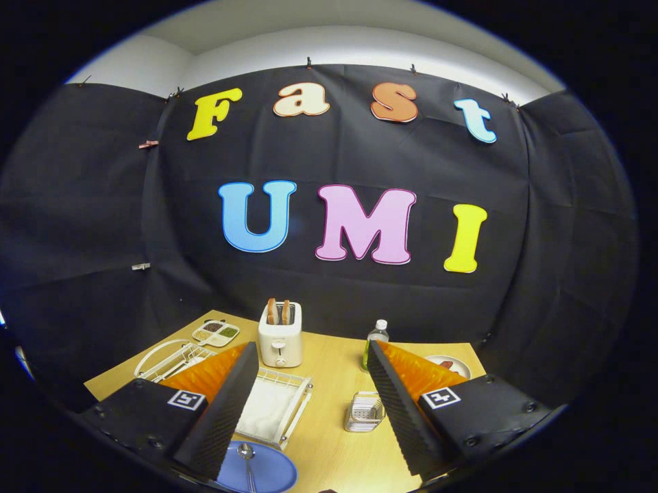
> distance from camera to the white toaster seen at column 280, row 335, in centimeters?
55.8
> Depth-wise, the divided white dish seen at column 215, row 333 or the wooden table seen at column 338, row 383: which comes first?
wooden table
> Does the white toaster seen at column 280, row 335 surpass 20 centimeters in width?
No
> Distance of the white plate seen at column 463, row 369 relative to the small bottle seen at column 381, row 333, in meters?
0.338
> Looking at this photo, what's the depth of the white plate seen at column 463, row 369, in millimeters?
504
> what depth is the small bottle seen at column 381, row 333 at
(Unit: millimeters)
555
